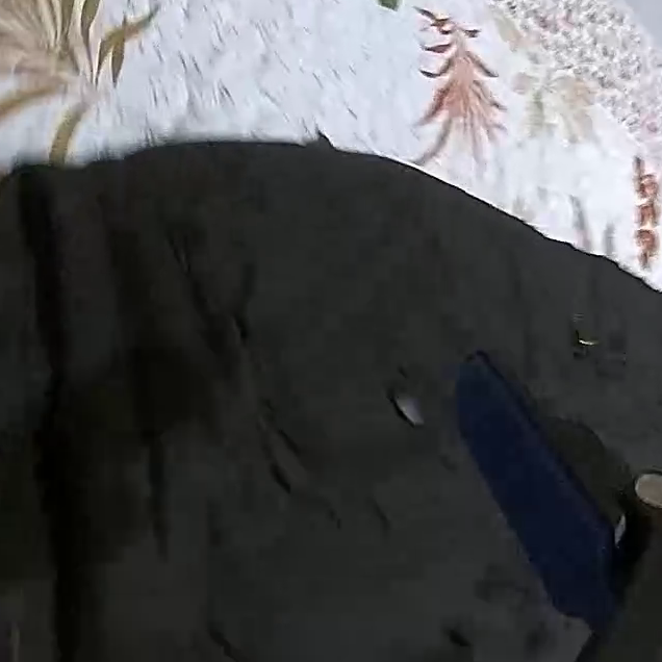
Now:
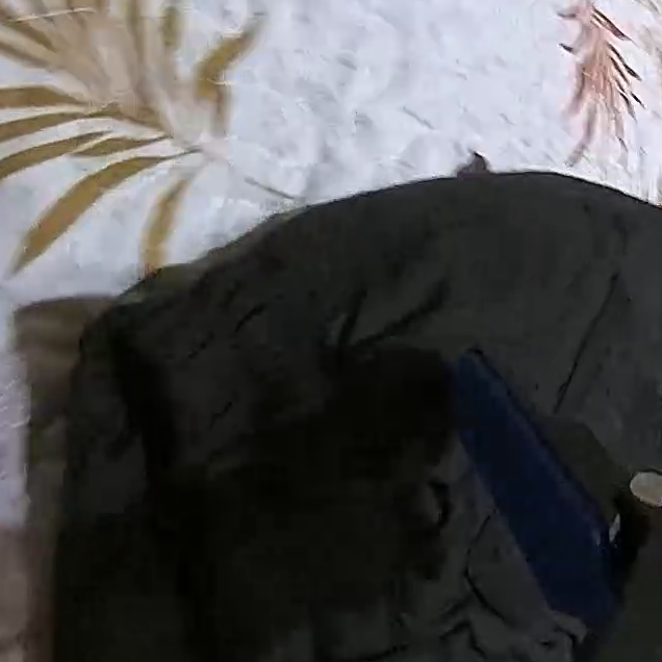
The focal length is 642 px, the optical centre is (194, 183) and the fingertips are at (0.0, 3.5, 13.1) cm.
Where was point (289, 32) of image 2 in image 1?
[176, 23]
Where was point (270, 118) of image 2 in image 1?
[152, 77]
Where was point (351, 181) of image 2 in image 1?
[209, 131]
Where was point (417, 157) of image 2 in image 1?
[268, 126]
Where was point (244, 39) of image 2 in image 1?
[142, 22]
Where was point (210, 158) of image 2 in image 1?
[105, 95]
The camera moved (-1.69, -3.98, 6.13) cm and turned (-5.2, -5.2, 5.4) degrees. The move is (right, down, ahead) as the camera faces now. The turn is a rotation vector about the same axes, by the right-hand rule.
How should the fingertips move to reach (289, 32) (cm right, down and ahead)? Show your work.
Match in image 1: (176, 23)
Lens distortion: small
Corrected for the turn = (176, 23) rotated by (5.2, 5.2, -5.4) degrees = (216, -41)
Parallax in x = 216 − 289 = -73 px
Pixels from centre = 216 − 194 = 22 px
Depth = (focal length × move right − pixels from centre × move ahead) / parallax = (642 × (-1.69) − 22 × 6.13) / (-73) = (-1084.98 − 134.86) / (-73) = -1219.84 / (-73) = 16.7 cm
Right of the camera = (x − centre x) × depth / focal length = (289 − 194) × 16.7 / 642 = 2.5 cm
Down from the camera = (y − centre y) × depth / focal length = (32 − 183) × 16.7 / 642 = -3.9 cm
From the fingertips = (right, down, depth) − fingertips = (2.5, -3.9, 16.7) − (0.0, 3.5, 13.1) = (2.5, -7.4, 3.6) cm
Would the fingertips close on that exact spot? no
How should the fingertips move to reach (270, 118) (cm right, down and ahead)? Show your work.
Match in image 1: (152, 77)
Lens distortion: small
Corrected for the turn = (152, 77) rotated by (5.2, 5.2, -5.4) degrees = (197, 18)
Parallax in y = 18 − 118 = -100 px
Pixels from centre = 18 − 183 = -165 px
Depth = (focal length × move down − pixels from centre × move ahead) / parallax = (642 × (-3.98) − (-165) × 6.13) / (-100) = (-2555.16 − (-1011.45)) / (-100) = -1543.71 / (-100) = 15.4 cm
Right of the camera = (x − centre x) × depth / focal length = (270 − 194) × 15.4 / 642 = 1.8 cm
Down from the camera = (y − centre y) × depth / focal length = (118 − 183) × 15.4 / 642 = -1.6 cm
From the fingertips = (right, down, depth) − fingertips = (1.8, -1.6, 15.4) − (0.0, 3.5, 13.1) = (1.8, -5.1, 2.3) cm
Would the fingertips close on that exact spot? no
